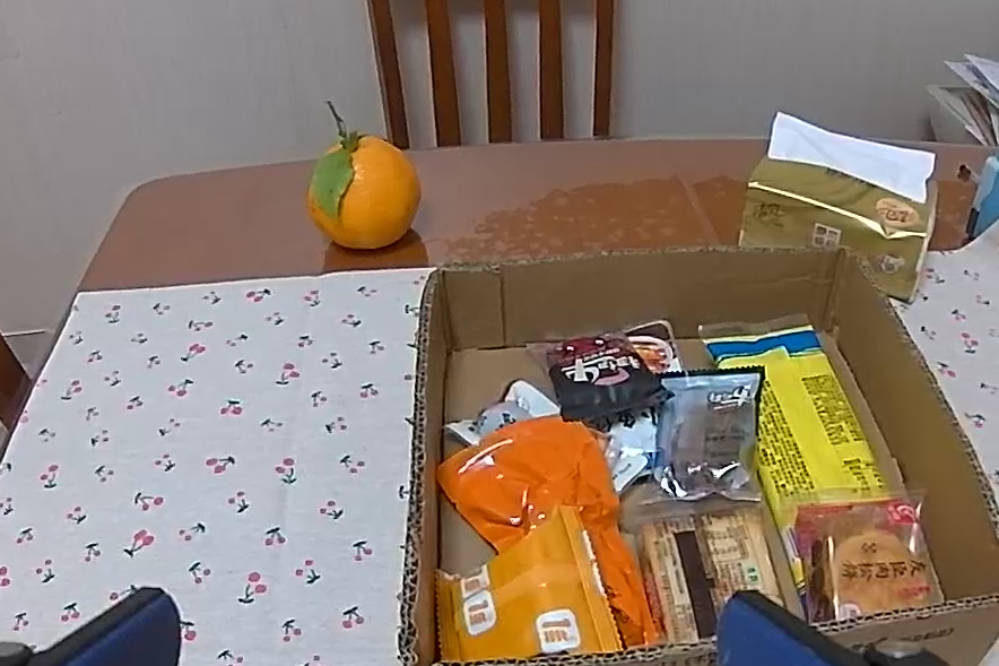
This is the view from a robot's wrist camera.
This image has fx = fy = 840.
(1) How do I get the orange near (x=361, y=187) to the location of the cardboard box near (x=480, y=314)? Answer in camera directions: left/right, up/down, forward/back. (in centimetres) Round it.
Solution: right 8, down 10, back 8
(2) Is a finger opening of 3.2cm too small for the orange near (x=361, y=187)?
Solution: yes
